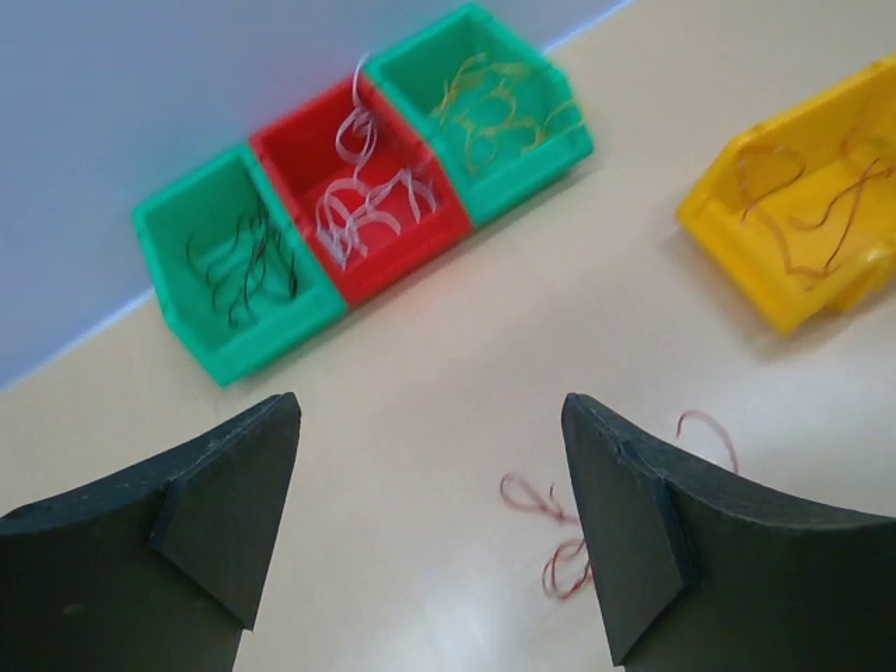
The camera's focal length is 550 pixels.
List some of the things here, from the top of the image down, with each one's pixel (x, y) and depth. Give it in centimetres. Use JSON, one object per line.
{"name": "yellow string", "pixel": [469, 76], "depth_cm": 52.6}
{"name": "green plastic bin", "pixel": [510, 133], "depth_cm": 49.4}
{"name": "red plastic bin", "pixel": [297, 151], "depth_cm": 50.0}
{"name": "yellow plastic bin", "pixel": [800, 207], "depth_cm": 41.0}
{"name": "white string", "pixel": [338, 228], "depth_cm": 49.9}
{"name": "green plastic bin", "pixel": [233, 276], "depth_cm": 51.0}
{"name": "red string", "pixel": [569, 550], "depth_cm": 34.7}

